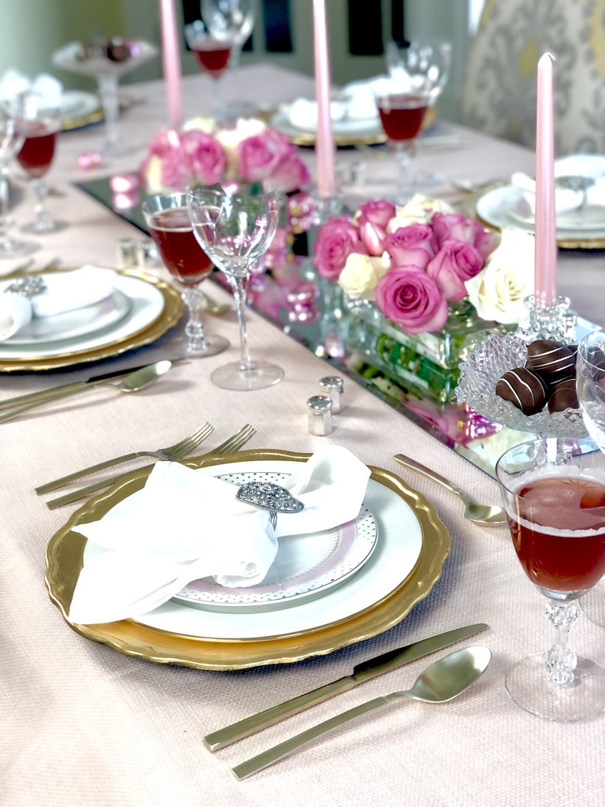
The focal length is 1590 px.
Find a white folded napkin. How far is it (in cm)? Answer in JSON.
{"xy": [202, 533], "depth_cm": 123.1}
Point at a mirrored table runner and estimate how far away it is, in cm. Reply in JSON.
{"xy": [351, 351], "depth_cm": 172.9}
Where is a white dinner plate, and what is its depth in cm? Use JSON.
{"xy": [316, 610], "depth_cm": 118.2}
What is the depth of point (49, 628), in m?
1.246
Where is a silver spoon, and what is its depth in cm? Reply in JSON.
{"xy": [424, 688], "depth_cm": 113.9}
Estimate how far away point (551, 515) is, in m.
1.111
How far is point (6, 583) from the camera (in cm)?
130.8
